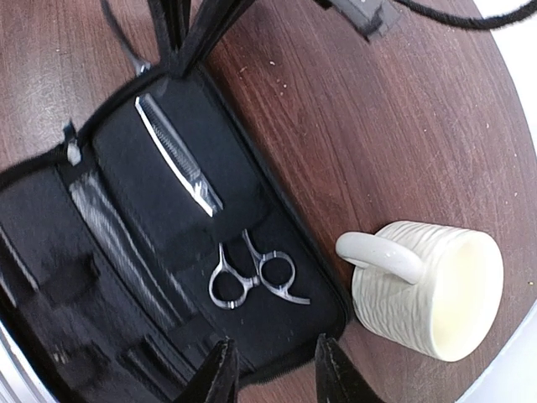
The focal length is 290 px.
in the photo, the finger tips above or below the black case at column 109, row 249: below
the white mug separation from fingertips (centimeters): 10.2
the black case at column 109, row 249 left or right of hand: left
